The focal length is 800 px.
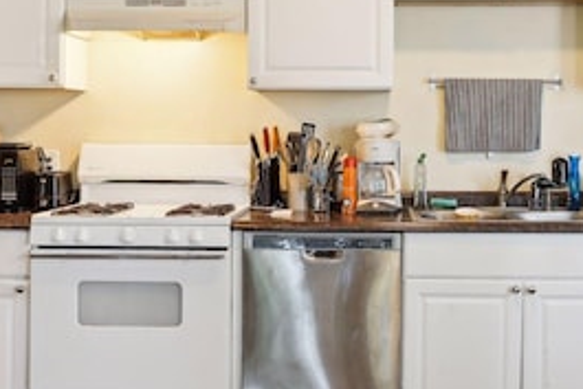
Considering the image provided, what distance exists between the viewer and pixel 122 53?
12.0ft

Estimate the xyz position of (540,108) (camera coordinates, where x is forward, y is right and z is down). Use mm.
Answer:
(3459, 1104, -380)

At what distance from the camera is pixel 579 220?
2981 millimetres

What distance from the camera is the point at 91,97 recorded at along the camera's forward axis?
368 cm

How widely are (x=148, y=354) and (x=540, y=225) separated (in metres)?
1.51

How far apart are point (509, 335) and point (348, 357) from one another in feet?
1.97

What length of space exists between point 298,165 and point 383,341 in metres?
0.84

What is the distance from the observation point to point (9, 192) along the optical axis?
336cm

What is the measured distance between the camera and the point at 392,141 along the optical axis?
3.31m

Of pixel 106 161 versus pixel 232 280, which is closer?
pixel 232 280

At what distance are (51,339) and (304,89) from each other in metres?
1.36

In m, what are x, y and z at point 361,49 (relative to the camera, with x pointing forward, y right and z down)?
(3.23, 0.29, -0.59)

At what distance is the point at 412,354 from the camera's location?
3.02 metres

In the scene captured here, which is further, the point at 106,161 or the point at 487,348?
the point at 106,161

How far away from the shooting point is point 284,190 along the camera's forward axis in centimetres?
350

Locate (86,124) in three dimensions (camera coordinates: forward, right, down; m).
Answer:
(3.70, -0.91, -0.32)

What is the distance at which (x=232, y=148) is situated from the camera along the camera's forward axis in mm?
3554

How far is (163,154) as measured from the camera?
359 centimetres

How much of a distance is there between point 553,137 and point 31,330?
2.28 m

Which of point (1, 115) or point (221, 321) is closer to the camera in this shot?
point (221, 321)

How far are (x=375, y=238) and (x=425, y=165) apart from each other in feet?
2.29
